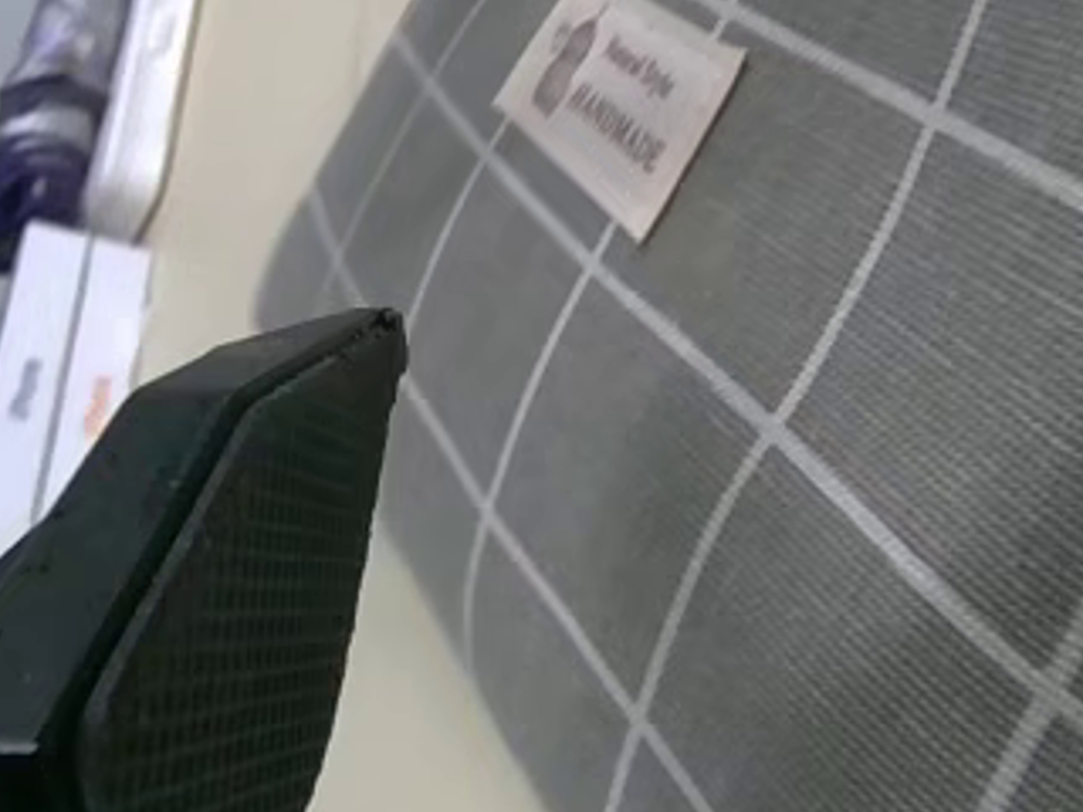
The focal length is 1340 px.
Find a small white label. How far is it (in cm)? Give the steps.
Position in the image: (617, 86)
Opposite edges: (570, 171), (664, 11)
Apparent size = √((664 - 570)² + (171 - 11)²) = 186 px
Physical size ≈ 2.4 cm
Distance from the camera = focal length · physical size / apparent size = 1340 · 2.4 / 186 = 17.3 cm
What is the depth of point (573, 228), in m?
0.167
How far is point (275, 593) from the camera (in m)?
0.076
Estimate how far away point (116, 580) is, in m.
0.063
